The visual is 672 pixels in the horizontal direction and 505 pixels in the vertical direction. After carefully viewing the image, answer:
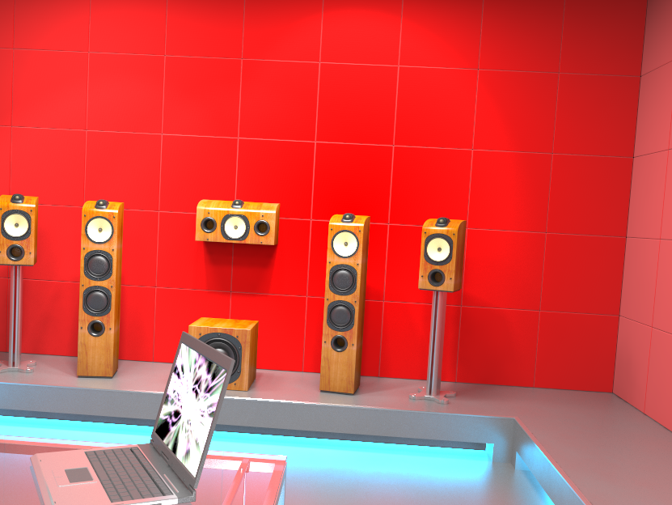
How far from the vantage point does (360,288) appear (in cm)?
412

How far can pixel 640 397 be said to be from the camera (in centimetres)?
422

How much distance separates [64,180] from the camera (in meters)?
4.67

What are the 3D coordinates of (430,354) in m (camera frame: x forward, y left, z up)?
(4.16, -0.55, -0.59)

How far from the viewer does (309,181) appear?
182 inches

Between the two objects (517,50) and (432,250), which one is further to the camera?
(517,50)

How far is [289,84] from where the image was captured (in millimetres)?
4606

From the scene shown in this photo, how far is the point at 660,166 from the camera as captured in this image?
4.17 m

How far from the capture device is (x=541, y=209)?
4605 millimetres

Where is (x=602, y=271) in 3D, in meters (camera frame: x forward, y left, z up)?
(4.62, -1.69, -0.12)

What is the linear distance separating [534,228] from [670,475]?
6.19ft

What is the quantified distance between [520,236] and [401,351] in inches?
41.6

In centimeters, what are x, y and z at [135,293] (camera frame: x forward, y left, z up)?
(469, 133, -27)

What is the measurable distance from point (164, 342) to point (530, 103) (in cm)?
281

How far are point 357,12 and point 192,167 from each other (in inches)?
56.6

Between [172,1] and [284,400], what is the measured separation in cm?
262

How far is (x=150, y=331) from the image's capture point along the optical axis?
15.4ft

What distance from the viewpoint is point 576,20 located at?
455 centimetres

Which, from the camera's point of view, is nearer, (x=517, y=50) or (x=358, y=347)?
(x=358, y=347)

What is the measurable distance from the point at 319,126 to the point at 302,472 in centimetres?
218

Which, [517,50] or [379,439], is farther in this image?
[517,50]
